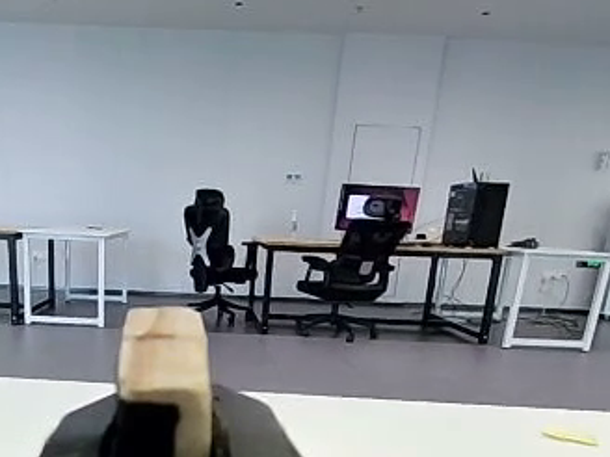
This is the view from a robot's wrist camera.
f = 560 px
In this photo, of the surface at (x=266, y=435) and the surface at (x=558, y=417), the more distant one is the surface at (x=558, y=417).
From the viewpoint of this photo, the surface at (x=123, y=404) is 65 mm away.
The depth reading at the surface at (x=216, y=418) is 74 mm.
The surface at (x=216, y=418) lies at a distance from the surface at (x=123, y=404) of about 14 mm.
